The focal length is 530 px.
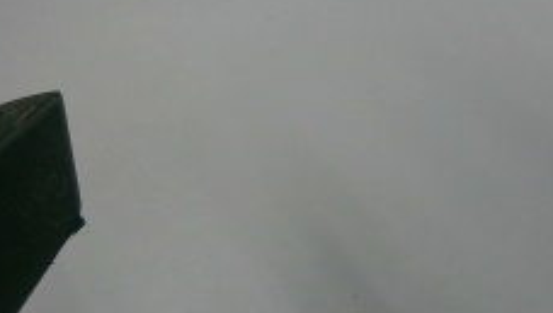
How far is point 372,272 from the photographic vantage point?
180 millimetres

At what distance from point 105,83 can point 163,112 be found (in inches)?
1.33

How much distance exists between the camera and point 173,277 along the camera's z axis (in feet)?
0.610

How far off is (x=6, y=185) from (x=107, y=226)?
130 millimetres

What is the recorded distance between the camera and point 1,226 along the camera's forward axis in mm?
72

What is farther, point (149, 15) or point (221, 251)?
point (149, 15)

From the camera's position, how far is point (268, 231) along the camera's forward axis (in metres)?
0.192

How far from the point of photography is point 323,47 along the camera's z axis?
0.778ft

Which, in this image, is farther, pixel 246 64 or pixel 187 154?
pixel 246 64

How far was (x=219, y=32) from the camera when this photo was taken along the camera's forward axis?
24.8 centimetres

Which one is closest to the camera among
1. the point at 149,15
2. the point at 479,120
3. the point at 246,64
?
the point at 479,120

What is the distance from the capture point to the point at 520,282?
0.567 ft

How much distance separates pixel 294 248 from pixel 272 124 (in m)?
0.054

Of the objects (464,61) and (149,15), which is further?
(149,15)

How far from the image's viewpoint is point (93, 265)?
191 millimetres

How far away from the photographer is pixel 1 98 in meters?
0.238

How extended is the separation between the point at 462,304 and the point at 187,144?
0.118 meters

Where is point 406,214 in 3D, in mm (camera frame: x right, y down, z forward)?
(47, 21, 190)

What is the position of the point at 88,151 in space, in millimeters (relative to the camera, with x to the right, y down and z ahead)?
(-76, -2, 218)

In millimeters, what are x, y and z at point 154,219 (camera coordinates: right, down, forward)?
(-45, 23, 199)

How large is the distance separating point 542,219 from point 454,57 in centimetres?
8.0

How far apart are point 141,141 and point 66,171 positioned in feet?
0.434

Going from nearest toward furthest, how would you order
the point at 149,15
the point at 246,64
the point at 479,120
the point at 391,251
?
the point at 391,251
the point at 479,120
the point at 246,64
the point at 149,15
